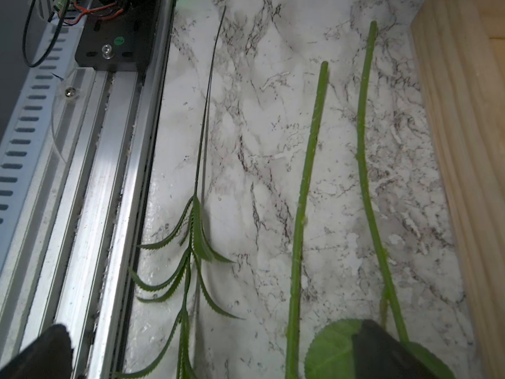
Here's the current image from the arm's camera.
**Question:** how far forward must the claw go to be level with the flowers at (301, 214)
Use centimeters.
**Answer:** 11.6

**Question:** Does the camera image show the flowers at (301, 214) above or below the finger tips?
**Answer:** above

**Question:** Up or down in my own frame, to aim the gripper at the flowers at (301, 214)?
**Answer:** down

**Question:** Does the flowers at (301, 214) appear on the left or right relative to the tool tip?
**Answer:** right

